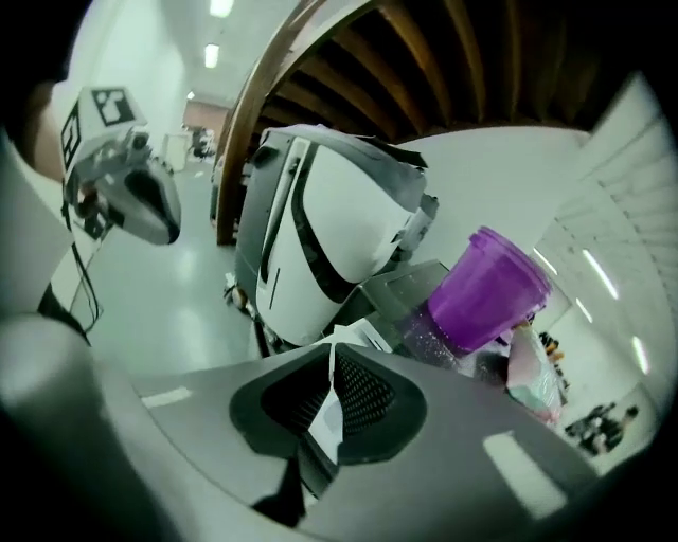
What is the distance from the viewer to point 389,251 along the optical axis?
60.6 centimetres

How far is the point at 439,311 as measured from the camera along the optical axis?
0.777ft

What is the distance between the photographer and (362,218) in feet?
1.371

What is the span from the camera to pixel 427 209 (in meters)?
0.965

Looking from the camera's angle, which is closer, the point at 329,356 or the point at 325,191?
the point at 329,356

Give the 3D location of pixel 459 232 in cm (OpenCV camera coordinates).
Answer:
(110.1, -30.8, 121.4)

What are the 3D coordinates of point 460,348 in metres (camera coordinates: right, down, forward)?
(0.200, 0.133, 0.204)

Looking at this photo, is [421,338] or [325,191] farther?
[325,191]

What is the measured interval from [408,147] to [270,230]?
1594 millimetres

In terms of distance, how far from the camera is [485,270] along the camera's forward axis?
0.176 metres

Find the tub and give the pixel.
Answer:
(489, 289)

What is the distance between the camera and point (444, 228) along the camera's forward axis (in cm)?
129.4

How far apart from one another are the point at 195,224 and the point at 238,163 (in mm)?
1008

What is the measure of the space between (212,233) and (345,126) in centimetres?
173.1

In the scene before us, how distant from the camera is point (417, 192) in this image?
478mm

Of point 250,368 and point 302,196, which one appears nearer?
point 250,368

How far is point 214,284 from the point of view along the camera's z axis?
1.058 meters

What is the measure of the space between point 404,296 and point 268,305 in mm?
607
